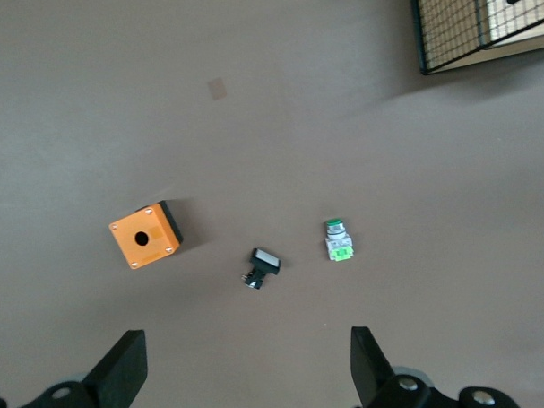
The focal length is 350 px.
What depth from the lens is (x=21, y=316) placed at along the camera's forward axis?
0.60 meters

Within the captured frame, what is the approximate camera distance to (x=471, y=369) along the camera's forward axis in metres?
0.64

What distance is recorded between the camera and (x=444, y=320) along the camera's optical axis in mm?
616

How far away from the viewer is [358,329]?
0.468 feet

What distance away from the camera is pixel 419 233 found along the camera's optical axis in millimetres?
585

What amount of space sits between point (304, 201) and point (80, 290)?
0.41 m

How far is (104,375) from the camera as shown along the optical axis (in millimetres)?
114

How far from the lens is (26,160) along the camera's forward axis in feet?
1.81

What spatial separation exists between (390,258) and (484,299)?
0.624ft

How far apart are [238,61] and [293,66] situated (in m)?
0.08

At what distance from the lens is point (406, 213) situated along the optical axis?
1.896ft

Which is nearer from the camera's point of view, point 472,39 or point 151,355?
point 472,39

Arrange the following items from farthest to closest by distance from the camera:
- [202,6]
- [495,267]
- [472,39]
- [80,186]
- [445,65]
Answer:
[495,267]
[80,186]
[202,6]
[445,65]
[472,39]

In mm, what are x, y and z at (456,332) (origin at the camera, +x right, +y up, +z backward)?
(333, -231, -621)

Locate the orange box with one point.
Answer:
[145, 235]

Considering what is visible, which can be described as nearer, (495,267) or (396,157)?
(396,157)

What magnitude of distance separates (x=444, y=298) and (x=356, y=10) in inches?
19.65

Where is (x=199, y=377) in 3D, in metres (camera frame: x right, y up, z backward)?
(-0.132, -0.317, -0.629)
